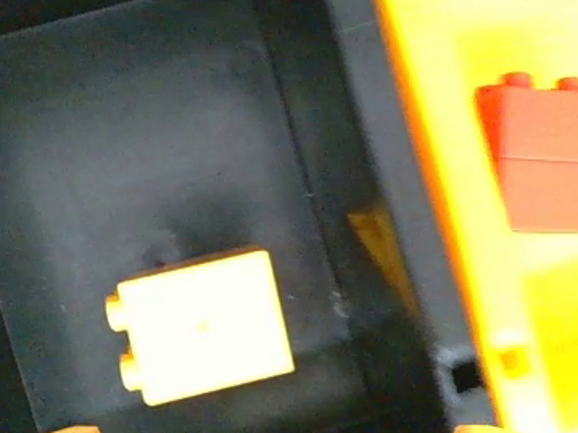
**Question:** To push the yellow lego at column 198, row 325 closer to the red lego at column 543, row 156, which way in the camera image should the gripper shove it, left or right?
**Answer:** right

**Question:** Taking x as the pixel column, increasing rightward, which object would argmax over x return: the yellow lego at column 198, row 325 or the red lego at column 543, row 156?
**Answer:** the red lego

